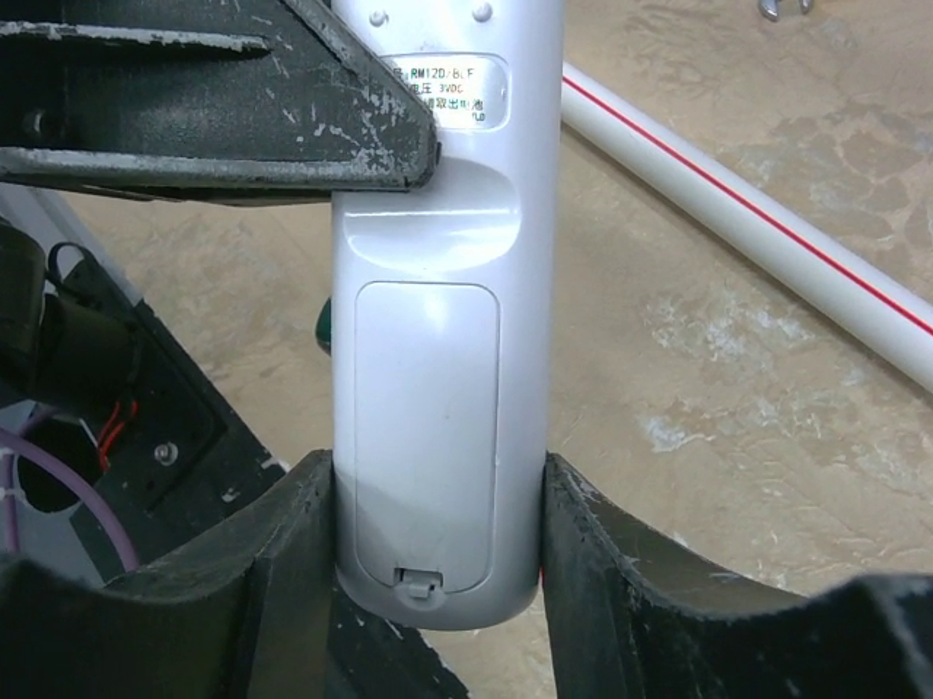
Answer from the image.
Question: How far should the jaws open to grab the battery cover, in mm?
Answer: 26 millimetres

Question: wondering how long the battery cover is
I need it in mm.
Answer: 55 millimetres

